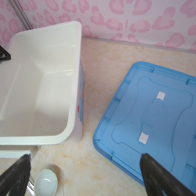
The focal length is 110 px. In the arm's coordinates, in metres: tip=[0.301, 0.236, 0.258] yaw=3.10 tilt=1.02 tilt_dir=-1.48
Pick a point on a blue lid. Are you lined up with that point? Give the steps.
Blue lid: pixel (125, 117)
Going straight down, the gripper lands at: (103, 165)
Gap right in the picture: about 0.079 m
Gap up in the picture: about 0.119 m
Picture right, in the arm's axes = (cos(yaw), sin(yaw)) = (cos(3.10), sin(3.10)) = (-0.999, 0.042)
Picture up, in the arm's axes = (-sin(yaw), cos(yaw)) = (-0.042, -0.999)
Move = gap right * picture right + gap up * picture up = 0.079 * (-0.999, 0.042) + 0.119 * (-0.042, -0.999) = (-0.084, -0.116) m
Target = tip + move = (0.301, 0.236) + (-0.084, -0.116) = (0.217, 0.120) m
Distance to move = sqrt((-0.084)^2 + (-0.116)^2) = 0.143 m
Lined up (within 0.02 m)? 0.143 >= 0.02, so no
